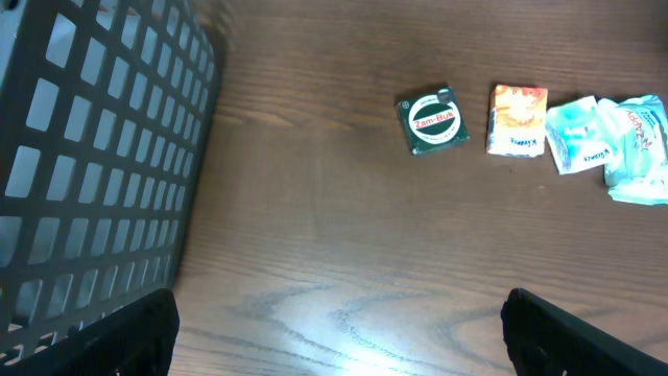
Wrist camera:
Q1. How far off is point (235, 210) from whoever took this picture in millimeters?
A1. 399 mm

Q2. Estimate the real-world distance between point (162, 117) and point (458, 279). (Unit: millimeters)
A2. 337 mm

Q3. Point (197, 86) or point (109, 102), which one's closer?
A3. Point (109, 102)

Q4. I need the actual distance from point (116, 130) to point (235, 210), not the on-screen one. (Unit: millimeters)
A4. 185 mm

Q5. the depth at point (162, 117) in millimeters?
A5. 286 mm

